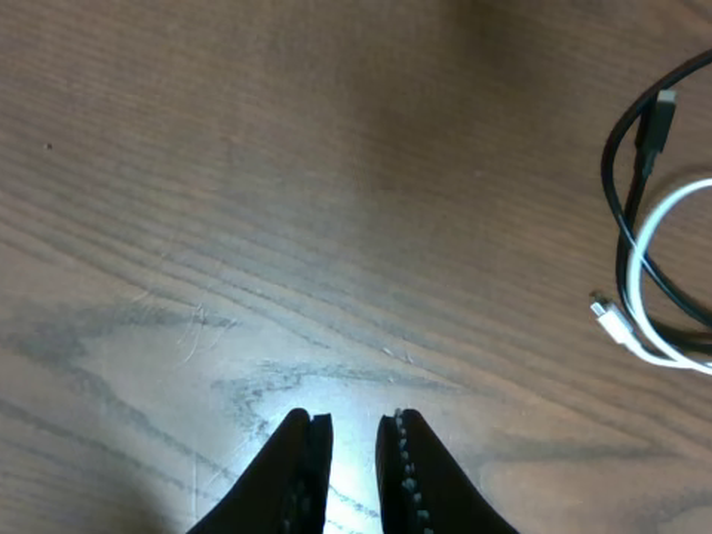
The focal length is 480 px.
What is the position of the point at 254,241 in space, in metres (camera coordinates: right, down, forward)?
(-0.046, -0.012, 0.219)

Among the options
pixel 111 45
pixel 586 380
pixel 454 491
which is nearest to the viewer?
pixel 454 491

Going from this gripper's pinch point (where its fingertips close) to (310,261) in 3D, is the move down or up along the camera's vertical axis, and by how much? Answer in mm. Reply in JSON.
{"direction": "up", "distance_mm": 36}

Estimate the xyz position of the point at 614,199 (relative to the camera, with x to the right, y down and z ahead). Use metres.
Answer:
(0.119, -0.031, 0.220)

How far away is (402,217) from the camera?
0.718 feet

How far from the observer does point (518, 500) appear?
0.234m

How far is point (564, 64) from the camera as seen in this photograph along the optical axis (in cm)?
21.3

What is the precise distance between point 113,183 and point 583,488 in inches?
10.43

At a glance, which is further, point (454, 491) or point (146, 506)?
point (146, 506)

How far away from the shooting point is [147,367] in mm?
223

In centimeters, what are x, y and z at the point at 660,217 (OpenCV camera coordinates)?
(14.1, -2.3, 22.1)

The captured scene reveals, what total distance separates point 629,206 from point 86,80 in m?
0.250

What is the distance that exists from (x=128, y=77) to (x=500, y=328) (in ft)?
0.662

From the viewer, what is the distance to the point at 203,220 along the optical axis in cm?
21.7

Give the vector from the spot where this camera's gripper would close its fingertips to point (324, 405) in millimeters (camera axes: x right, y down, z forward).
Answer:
(-14, 32, 132)

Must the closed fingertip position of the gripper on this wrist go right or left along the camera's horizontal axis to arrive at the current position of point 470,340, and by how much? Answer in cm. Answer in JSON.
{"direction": "right", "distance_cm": 5.5}

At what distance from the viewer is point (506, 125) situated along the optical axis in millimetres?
215

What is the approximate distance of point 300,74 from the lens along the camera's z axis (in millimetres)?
211

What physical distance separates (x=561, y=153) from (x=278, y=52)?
0.440 feet

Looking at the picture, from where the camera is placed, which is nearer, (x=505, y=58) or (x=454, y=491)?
(x=454, y=491)

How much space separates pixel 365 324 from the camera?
0.733 feet

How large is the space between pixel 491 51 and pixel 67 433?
263 mm

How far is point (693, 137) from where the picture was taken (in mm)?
218

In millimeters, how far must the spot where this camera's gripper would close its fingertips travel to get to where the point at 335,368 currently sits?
131

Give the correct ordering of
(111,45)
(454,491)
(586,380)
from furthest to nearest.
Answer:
(586,380) > (111,45) > (454,491)

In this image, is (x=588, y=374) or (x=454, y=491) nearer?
(x=454, y=491)

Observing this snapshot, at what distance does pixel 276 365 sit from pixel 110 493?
10.3 centimetres
